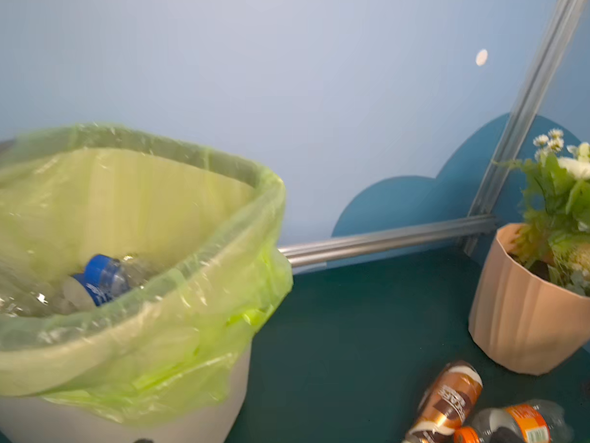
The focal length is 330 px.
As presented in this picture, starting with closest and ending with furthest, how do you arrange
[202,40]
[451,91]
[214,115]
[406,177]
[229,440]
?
[229,440] → [202,40] → [214,115] → [451,91] → [406,177]

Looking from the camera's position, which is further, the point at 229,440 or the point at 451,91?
the point at 451,91

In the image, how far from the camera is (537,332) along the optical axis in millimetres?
440

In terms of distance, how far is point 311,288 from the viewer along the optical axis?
638 mm

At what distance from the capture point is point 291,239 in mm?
634

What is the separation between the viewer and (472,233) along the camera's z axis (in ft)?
2.500

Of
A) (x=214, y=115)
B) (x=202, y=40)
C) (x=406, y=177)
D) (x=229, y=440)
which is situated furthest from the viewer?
(x=406, y=177)

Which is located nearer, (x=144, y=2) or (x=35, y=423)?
(x=35, y=423)

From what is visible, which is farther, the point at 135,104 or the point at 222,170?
the point at 135,104

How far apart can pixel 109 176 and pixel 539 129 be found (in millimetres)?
779

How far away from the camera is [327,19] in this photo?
469 millimetres

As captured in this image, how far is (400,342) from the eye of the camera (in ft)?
1.790

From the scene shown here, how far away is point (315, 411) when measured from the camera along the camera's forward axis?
16.97 inches

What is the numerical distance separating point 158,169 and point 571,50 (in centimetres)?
75.1

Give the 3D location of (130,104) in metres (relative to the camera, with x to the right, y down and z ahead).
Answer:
(-0.201, -0.132, 0.434)

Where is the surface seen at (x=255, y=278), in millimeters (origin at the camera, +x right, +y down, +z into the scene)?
(-28, 41, 242)

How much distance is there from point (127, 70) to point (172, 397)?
1.197ft

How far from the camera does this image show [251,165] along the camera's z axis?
31.4 centimetres

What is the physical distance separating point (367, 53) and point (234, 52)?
0.659ft

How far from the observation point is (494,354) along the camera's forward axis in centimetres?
50.6

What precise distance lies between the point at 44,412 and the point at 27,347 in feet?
0.283

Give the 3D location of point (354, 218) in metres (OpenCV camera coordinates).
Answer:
(0.125, -0.003, 0.667)

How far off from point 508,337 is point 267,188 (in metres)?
0.450
